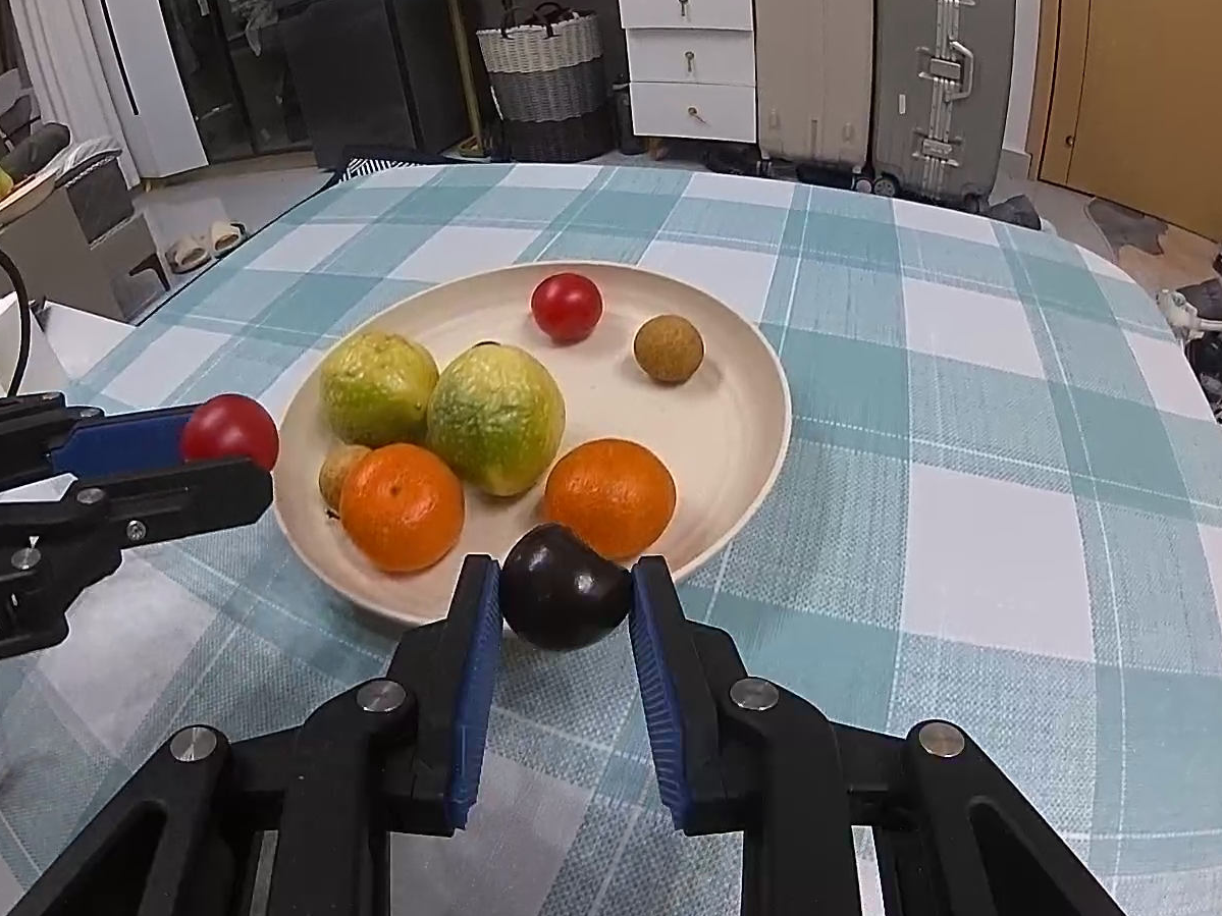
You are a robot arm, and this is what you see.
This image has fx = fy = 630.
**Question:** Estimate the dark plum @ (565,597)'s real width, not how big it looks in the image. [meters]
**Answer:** 0.026 m

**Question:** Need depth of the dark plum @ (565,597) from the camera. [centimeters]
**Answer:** 11.9 cm

